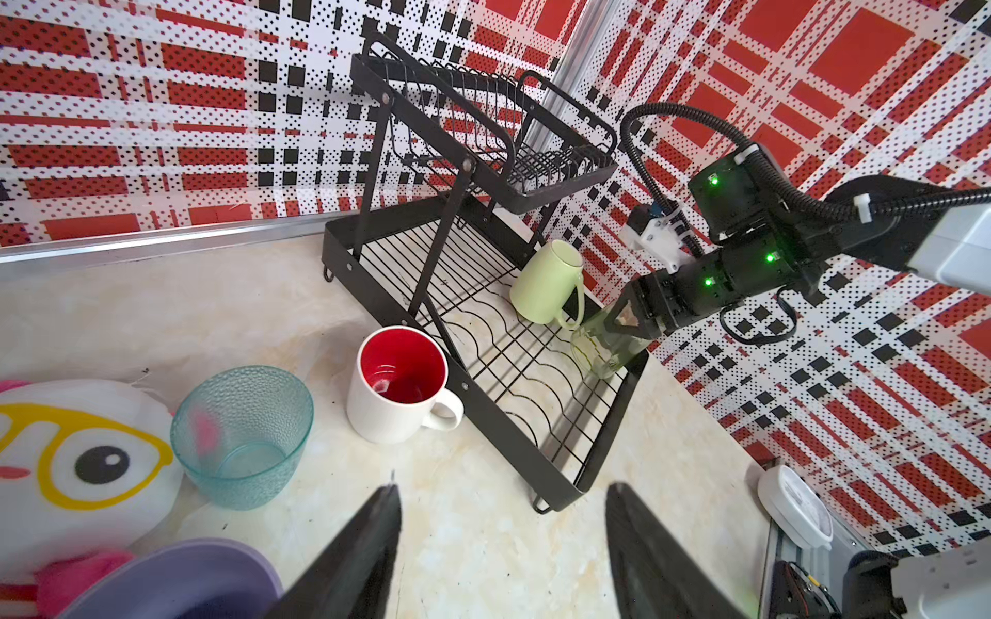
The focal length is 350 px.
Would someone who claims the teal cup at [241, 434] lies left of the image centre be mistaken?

No

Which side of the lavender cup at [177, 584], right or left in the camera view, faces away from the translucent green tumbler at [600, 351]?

Left

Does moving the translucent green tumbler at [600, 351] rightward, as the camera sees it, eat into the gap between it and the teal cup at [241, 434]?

No

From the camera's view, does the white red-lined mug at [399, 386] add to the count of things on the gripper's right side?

No

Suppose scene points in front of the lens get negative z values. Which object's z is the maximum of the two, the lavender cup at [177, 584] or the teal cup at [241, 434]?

The lavender cup

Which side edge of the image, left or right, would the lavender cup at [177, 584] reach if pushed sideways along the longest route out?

Right

